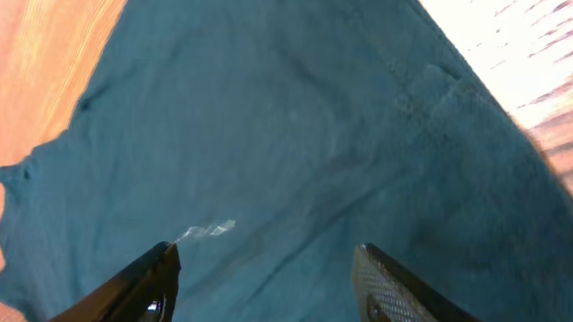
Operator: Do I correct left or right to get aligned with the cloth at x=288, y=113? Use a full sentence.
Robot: Aligning the TCP with the cloth at x=288, y=113 requires a shift to the right.
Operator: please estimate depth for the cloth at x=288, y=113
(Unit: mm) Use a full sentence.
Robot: The camera's distance to the cloth at x=288, y=113 comes out to 171 millimeters.
